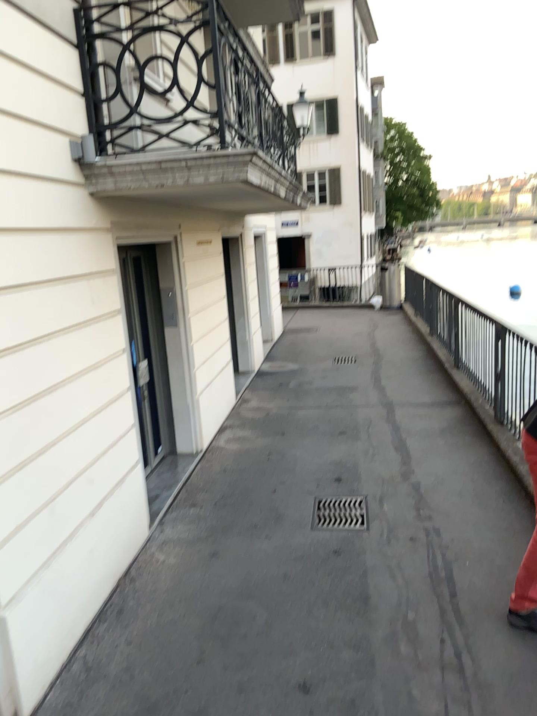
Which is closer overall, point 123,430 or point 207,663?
point 207,663

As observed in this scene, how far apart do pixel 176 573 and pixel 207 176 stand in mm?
2531

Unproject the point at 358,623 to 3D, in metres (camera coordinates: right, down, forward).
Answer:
(0.48, 1.46, 3.25)

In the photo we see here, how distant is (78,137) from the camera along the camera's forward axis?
3.57 m

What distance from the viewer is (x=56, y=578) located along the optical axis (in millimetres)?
3064

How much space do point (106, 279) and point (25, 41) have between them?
144 cm

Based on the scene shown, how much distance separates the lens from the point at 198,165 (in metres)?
3.65

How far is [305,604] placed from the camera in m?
3.45

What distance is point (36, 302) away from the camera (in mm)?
2988

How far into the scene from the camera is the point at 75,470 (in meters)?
3.35

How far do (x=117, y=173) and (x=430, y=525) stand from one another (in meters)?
3.16

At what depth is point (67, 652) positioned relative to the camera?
3121 millimetres

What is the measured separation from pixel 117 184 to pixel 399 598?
2.97m

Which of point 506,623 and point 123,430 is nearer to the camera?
point 506,623

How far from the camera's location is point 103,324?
12.7 ft

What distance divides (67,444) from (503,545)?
9.34 ft

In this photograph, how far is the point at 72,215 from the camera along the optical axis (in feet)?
11.3

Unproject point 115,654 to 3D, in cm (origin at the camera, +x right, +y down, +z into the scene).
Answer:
(-81, 156, 312)

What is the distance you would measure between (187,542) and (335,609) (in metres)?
1.29

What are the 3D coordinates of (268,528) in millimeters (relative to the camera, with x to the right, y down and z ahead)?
(-8, 1266, 4371)
